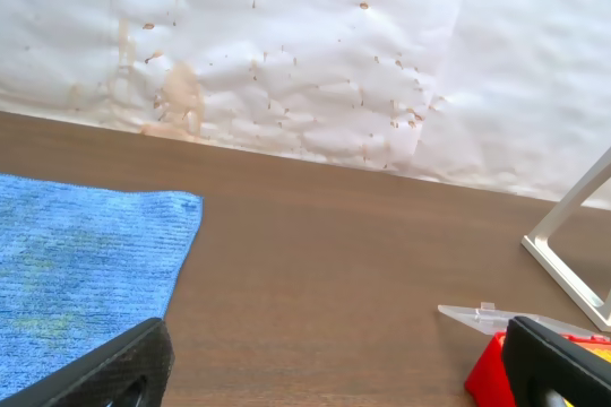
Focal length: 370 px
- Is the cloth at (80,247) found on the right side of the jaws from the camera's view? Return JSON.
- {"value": false}
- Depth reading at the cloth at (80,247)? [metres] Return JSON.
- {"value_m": 0.333}
